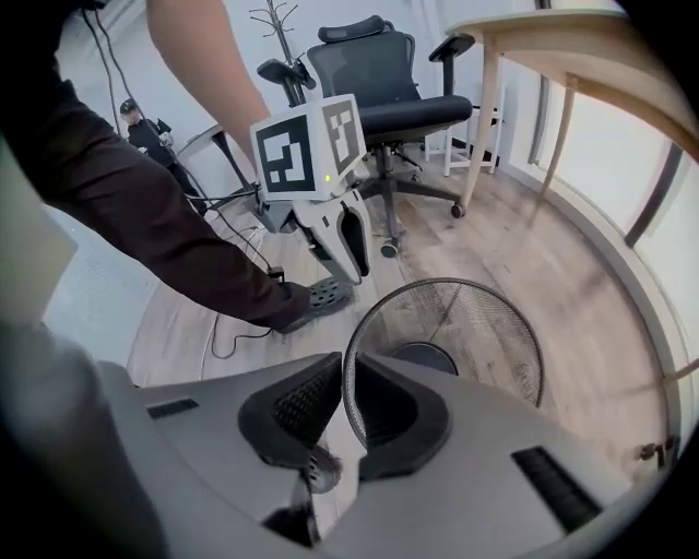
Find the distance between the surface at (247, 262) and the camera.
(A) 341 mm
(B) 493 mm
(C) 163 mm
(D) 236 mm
A

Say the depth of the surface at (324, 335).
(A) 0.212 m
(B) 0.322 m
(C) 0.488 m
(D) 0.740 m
C

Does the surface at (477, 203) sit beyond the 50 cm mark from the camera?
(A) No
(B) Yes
B

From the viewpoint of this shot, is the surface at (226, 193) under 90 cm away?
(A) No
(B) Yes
A

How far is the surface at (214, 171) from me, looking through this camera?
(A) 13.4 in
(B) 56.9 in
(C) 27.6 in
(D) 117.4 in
B

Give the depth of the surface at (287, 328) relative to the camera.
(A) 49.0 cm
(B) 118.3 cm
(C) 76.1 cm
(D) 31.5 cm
A

